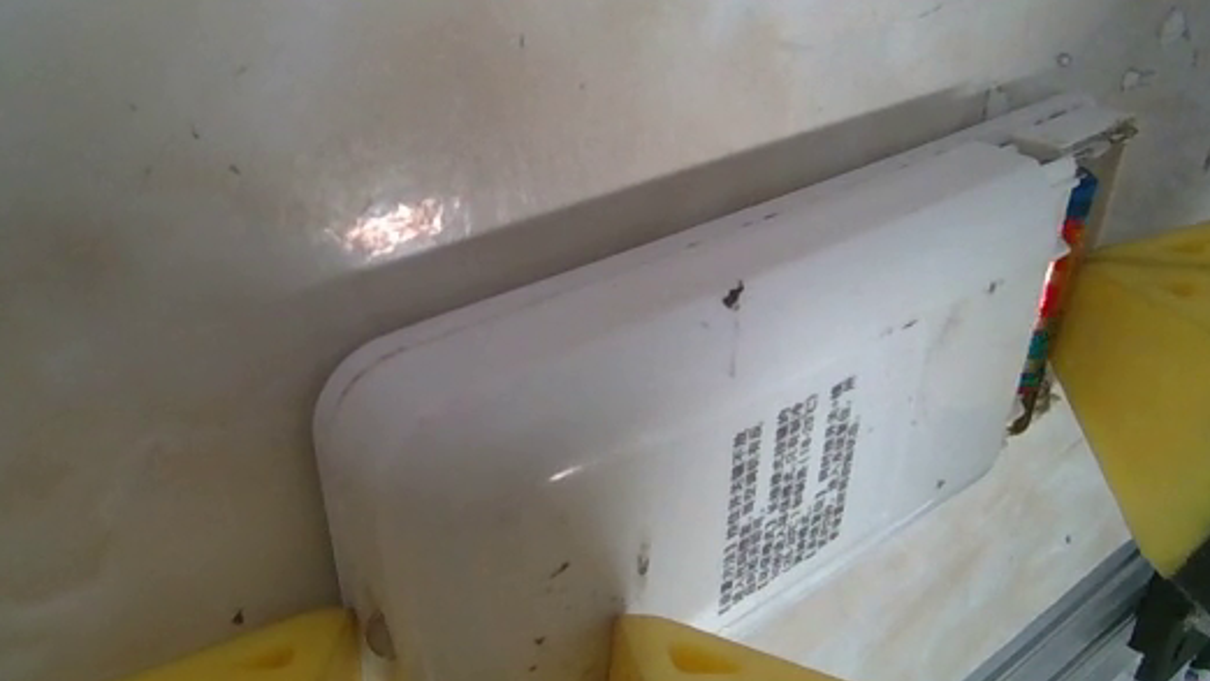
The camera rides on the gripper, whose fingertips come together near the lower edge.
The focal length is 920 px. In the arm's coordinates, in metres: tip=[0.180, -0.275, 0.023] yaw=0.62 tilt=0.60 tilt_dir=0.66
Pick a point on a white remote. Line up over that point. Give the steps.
White remote: at (678, 457)
Where the gripper would land: (483, 657)
Gap right in the picture ~ 0.016 m
Gap up in the picture ~ 0.023 m
Picture right, in the arm's axes = (cos(yaw), sin(yaw)) = (cos(0.62), sin(0.62)) = (0.814, 0.581)
Picture up, in the arm's axes = (-sin(yaw), cos(yaw)) = (-0.581, 0.814)
Move = gap right * picture right + gap up * picture up = 0.016 * (0.814, 0.581) + 0.023 * (-0.581, 0.814) = (0.000, 0.028) m
Target = tip + move = (0.180, -0.275) + (0.000, 0.028) = (0.180, -0.247) m
Distance to move = sqrt(0.000**2 + 0.028**2) = 0.028 m
Lined up before moving (within 0.02 m)? 0.028 >= 0.02, so no
